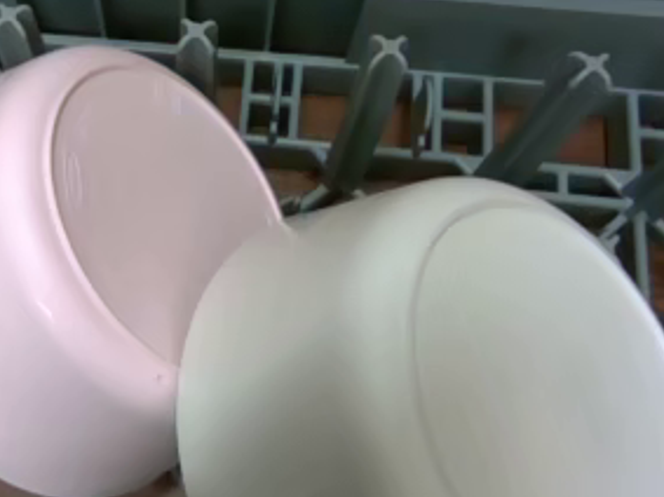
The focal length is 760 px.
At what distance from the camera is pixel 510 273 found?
0.511 ft

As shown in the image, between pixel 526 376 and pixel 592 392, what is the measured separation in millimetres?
17

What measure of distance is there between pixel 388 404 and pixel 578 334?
51mm

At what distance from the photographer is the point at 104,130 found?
0.540ft

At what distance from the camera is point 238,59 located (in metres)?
0.290

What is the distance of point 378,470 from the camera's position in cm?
12.6

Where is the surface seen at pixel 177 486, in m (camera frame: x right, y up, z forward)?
(-0.050, -0.078, 0.243)

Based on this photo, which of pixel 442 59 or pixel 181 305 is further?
pixel 442 59

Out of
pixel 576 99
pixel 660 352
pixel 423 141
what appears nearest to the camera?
pixel 660 352

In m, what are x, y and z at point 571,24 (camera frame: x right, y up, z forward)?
(0.076, 0.073, 0.277)

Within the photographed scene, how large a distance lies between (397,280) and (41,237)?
6.6 centimetres

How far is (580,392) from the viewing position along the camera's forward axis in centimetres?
15.5

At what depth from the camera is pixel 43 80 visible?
157 mm

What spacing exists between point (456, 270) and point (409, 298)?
0.046 feet

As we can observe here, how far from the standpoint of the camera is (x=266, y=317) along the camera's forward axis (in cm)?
14.6

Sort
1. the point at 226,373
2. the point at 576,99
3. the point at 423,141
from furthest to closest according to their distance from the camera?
the point at 423,141 > the point at 576,99 > the point at 226,373

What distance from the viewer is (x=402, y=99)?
30.6cm

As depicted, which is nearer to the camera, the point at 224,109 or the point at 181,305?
the point at 181,305

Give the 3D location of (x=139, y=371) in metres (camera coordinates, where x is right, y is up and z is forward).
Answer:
(-0.038, -0.025, 0.149)

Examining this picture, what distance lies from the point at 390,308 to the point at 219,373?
0.036 meters

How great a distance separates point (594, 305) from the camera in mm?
168

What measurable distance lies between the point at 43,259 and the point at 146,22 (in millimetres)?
169
